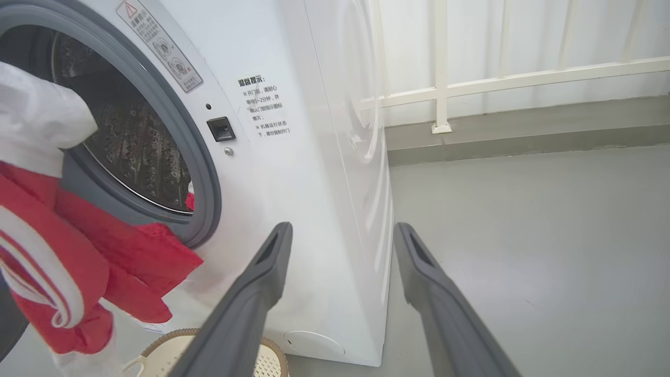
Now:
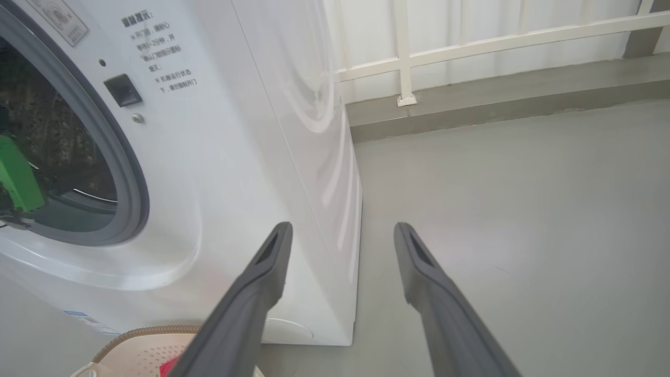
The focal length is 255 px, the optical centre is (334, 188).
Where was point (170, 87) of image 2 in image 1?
[267, 133]
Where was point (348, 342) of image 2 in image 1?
[378, 363]
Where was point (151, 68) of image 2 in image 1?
[254, 118]
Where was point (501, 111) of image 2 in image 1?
[538, 143]
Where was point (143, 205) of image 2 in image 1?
[214, 218]
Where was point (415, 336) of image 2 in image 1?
hidden
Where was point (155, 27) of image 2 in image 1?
[264, 88]
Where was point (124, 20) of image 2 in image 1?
[241, 81]
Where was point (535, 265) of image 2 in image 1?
[570, 305]
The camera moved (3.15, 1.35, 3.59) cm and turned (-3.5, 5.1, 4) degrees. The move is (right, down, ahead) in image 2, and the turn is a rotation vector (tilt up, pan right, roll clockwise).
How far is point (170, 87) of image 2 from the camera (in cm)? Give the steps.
In image 1: (267, 133)
Lens distortion: small
With the camera's turn undone = (267, 133) rotated by (3.5, -5.1, -4) degrees = (236, 120)
Disparity in x = 236 - 170 = 66 px
Pixels from centre = 236 - 334 = -98 px
Depth = (focal length × move right - pixels from centre × move ahead) / disparity = (255 × 3.15 - (-98) × 3.59) / 66 = (803.25 - (-351.82)) / 66 = 1155.07 / 66 = 17.5 cm
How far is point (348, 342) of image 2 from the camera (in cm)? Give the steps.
In image 1: (378, 363)
Lens distortion: small
With the camera's turn undone = (378, 363) rotated by (3.5, -5.1, -4) degrees = (365, 336)
Disparity in x = 365 - 348 = 17 px
Pixels from centre = 365 - 334 = 31 px
Depth = (focal length × move right - pixels from centre × move ahead) / disparity = (255 × 3.15 - 31 × 3.59) / 17 = (803.25 - 111.29) / 17 = 691.96 / 17 = 40.7 cm
